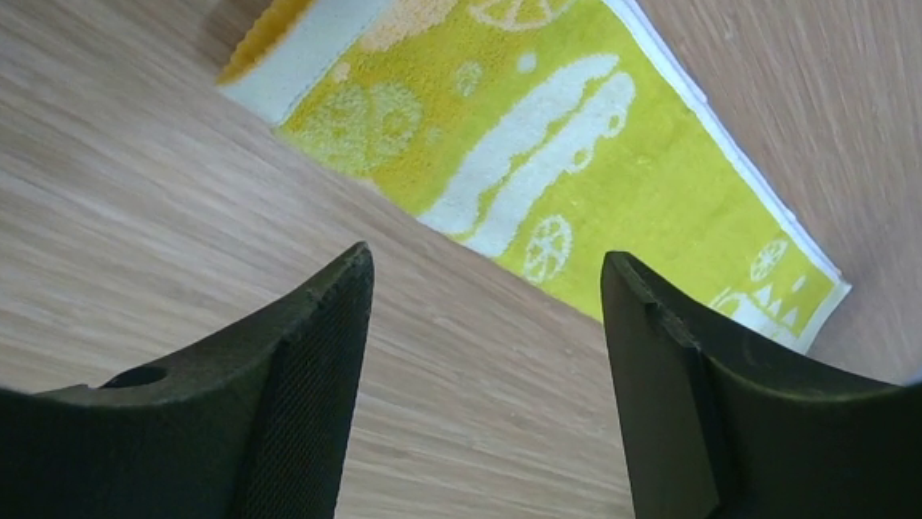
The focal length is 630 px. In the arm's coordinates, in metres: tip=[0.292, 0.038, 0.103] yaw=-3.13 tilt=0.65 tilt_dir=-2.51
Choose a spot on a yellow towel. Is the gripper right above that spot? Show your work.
Yellow towel: pixel (460, 56)
Where the gripper would land: (353, 118)
Offset right in the picture ≈ 0.041 m
Offset up in the picture ≈ 0.016 m
Picture right, in the arm's axes = (cos(yaw), sin(yaw)) = (cos(-3.13), sin(-3.13)) = (-1.000, -0.012)
Picture up, in the arm's axes = (-sin(yaw), cos(yaw)) = (0.012, -1.000)
Move = offset right * picture right + offset up * picture up = 0.041 * (-1.000, -0.012) + 0.016 * (0.012, -1.000) = (-0.041, -0.016) m
Target = tip + move = (0.292, 0.038) + (-0.041, -0.016) = (0.251, 0.022) m
Length of the move = sqrt((-0.041)^2 + (-0.016)^2) = 0.044 m
Lined up (within 0.02 m)? 0.044 >= 0.02, so no
